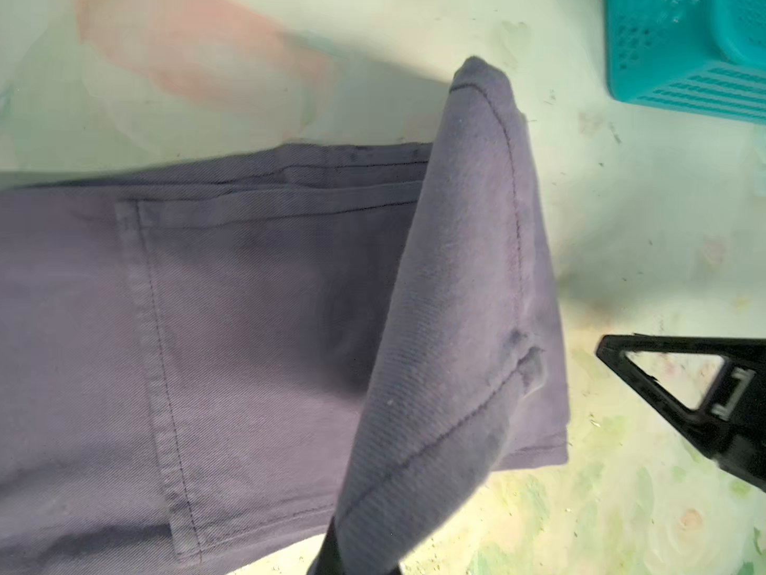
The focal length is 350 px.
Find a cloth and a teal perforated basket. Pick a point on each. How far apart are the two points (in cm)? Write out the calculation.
Cloth: at (134, 344), depth ≈ 23.0 cm
Teal perforated basket: at (743, 49), depth ≈ 25.1 cm
Gap across the image ≈ 46.2 cm
Depth gap = 25.1 - 23.0 = 2.1 cm
Total distance = √(gap across the image² + depth gap²) = √(46.2² + 2.1²) = 46.2 cm
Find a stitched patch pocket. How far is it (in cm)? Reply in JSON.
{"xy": [263, 272], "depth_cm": 25.2}
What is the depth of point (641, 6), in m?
0.30
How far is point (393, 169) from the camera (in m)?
0.28
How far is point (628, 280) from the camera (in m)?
0.34
